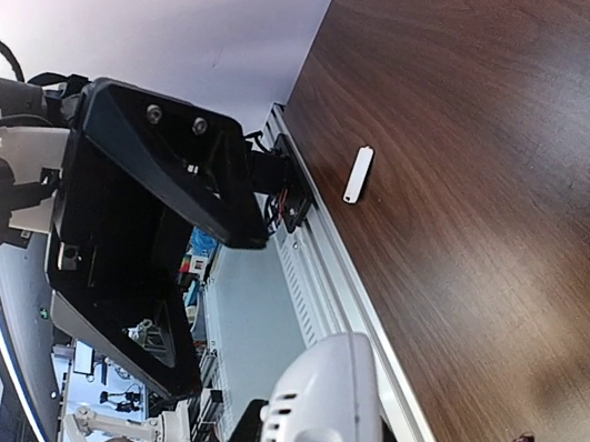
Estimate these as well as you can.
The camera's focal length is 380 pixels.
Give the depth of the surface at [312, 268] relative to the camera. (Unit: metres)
0.458 m

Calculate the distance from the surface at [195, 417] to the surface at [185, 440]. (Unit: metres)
0.077 m

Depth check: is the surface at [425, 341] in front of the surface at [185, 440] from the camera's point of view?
Yes

